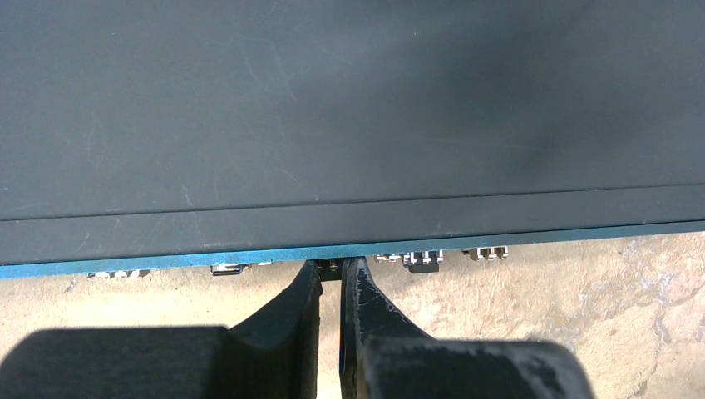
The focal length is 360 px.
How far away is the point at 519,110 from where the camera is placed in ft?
0.47

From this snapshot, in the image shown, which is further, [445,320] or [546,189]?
[445,320]

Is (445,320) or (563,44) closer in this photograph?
(563,44)

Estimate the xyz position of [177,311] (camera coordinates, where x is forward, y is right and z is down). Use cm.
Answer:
(17.1, -8.7, 5.2)

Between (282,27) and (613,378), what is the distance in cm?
24.5

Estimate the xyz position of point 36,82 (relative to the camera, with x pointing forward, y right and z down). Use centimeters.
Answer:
(12.5, -11.4, -4.3)

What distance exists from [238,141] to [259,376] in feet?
0.35

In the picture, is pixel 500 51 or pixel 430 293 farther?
pixel 430 293

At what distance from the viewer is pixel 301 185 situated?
135 millimetres

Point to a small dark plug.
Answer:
(331, 266)

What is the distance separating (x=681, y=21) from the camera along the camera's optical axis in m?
0.15

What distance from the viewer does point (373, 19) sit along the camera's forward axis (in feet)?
0.45

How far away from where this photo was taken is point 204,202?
0.430 ft

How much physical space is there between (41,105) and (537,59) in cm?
18.8

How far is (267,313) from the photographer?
0.09 metres

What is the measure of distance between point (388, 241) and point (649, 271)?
165 mm

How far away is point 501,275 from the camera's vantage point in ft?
0.62

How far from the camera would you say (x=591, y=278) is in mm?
194
